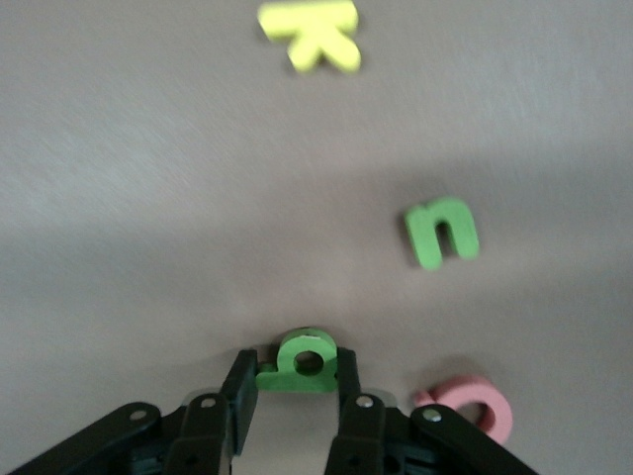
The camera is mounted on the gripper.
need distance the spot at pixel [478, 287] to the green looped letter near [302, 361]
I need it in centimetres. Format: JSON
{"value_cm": 7.7}
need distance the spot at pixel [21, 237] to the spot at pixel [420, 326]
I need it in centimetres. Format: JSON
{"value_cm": 16.6}
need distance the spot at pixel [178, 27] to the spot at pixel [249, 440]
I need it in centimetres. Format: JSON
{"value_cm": 16.9}
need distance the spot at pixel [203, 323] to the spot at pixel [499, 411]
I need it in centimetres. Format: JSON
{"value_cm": 12.6}
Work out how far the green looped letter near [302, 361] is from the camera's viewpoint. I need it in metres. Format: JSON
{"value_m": 0.156}
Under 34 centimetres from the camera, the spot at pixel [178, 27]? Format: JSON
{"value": true}
